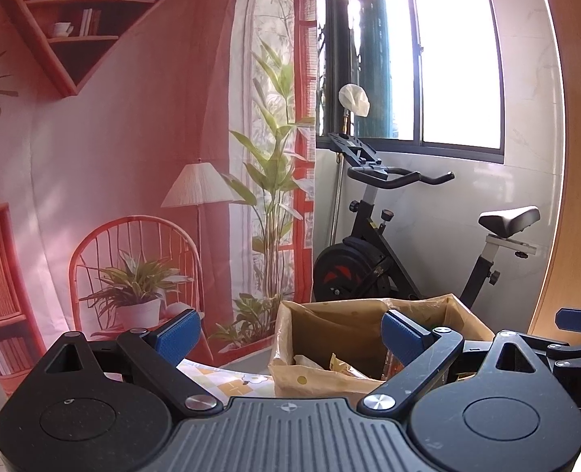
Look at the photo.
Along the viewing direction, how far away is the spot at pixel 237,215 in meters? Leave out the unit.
0.94

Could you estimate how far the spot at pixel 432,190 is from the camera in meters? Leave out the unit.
1.29

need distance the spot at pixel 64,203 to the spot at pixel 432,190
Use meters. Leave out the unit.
1.40

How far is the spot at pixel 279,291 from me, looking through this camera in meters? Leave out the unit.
1.13

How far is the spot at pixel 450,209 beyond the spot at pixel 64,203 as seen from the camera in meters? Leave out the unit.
0.66

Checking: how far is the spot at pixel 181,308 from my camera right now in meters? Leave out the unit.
0.86

